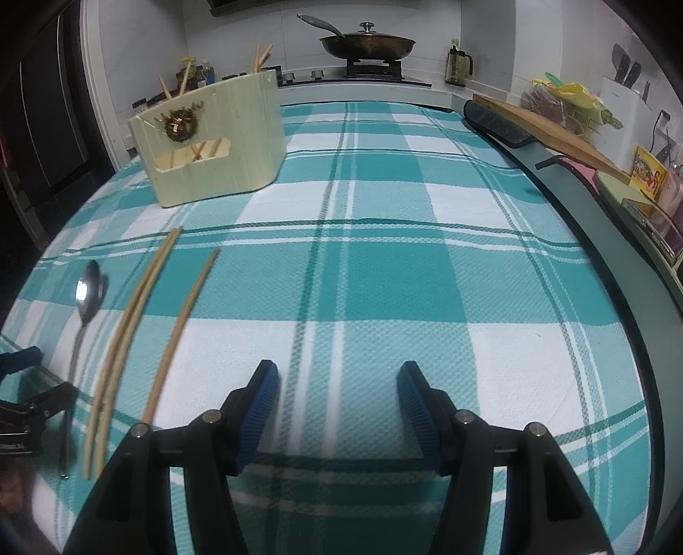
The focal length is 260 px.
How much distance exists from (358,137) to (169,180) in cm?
27.6

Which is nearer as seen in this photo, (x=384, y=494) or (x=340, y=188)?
(x=384, y=494)

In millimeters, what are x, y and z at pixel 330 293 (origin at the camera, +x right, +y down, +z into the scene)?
(-4, -2, 164)

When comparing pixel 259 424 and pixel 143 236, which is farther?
pixel 143 236

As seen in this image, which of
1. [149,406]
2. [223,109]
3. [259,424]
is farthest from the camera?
[223,109]

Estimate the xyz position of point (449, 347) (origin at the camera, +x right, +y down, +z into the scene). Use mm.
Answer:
(62, 29, 135)

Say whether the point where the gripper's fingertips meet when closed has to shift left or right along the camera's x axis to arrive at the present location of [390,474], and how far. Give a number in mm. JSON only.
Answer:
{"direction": "right", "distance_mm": 23}

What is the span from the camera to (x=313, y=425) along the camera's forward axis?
11.4 cm

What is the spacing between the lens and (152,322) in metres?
0.155

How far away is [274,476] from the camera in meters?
0.098

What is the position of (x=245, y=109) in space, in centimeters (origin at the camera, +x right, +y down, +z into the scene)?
(-8.4, -17.2, 18.6)

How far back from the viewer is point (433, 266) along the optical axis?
173 millimetres

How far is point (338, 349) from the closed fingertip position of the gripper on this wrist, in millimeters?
12

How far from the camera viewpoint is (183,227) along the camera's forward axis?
0.739 ft

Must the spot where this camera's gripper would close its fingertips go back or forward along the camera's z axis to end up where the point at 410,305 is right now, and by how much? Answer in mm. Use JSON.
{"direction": "forward", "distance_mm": 25}

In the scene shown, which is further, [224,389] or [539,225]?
[539,225]

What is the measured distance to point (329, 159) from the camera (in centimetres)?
29.4

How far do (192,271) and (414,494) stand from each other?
0.681ft

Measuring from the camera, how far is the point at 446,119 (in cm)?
45.3

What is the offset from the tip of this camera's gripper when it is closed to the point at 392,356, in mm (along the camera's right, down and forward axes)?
(28, -4, 5)

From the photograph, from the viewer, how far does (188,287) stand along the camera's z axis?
0.571ft

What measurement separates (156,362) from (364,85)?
69.4cm

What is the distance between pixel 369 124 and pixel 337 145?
13.4cm

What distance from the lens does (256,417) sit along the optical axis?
0.285 feet

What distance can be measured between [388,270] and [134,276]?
221mm

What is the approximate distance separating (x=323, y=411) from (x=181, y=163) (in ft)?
0.890

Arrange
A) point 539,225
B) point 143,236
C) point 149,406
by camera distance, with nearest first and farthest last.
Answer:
point 149,406, point 539,225, point 143,236
